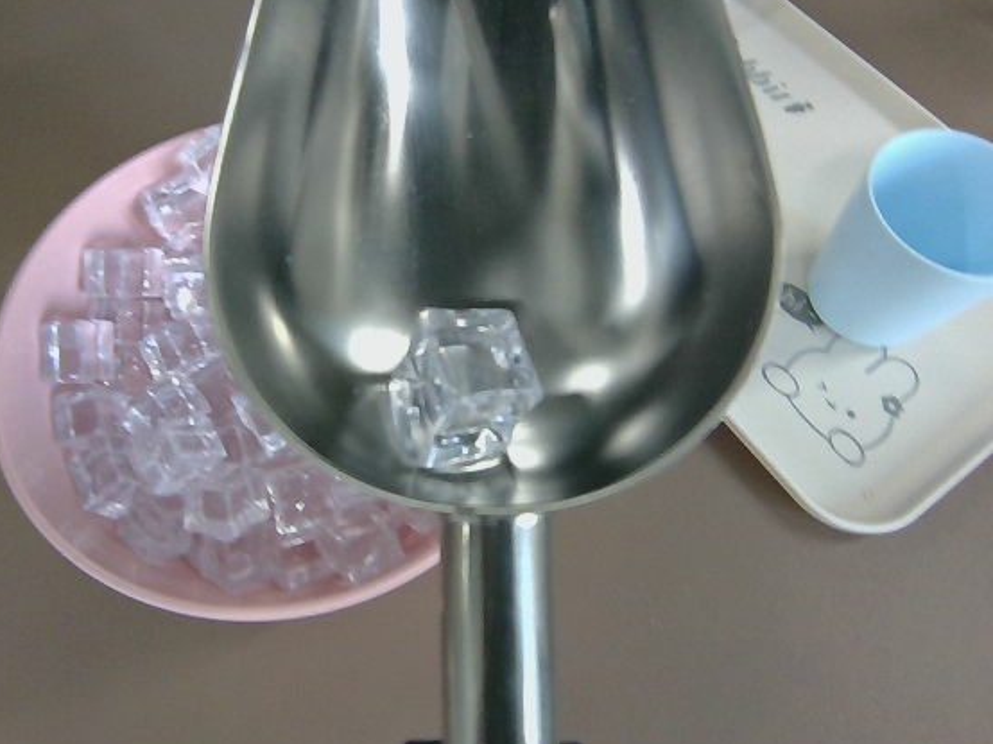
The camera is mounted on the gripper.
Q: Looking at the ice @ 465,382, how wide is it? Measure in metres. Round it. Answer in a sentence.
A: A gripper closing on the ice @ 465,382 needs an opening of about 0.03 metres.
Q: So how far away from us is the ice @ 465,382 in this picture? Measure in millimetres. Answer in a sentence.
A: The depth of the ice @ 465,382 is 144 millimetres.
